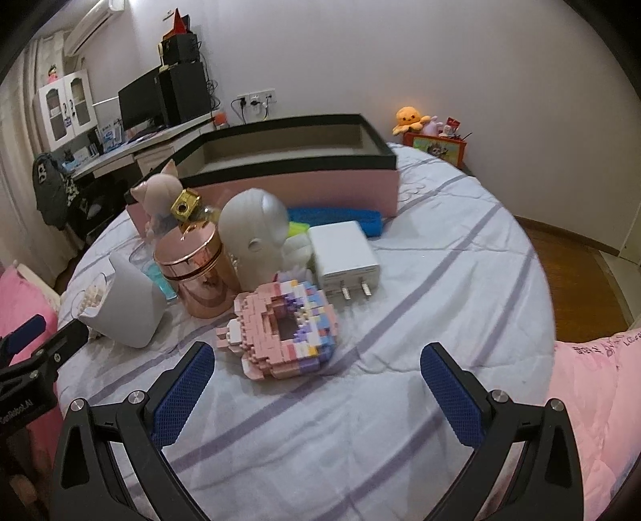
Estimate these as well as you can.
Query: how much further back is the pink box at 289,180 compared to point 321,443
Answer in inches. A rough figure will do. Number only.
Result: 4
Query: is point 388,213 behind point 306,309 depth-wise
Return a boolean.
Result: true
Query: Given point 496,259 and point 240,343, return the one closer to the camera.
Result: point 240,343
Query: I need to know which of point 399,398 and point 362,187 is farther from the camera.
Result: point 362,187
Query: If you stretched a string from point 321,443 straight to the pink box at 289,180, how long would it be, in inches? A rough figure will do. Number only.
Result: 7
Query: In three-dimensional space, how far apart are point 399,398 and point 240,343, in inches? A rough figure will do. Number only.
Result: 3
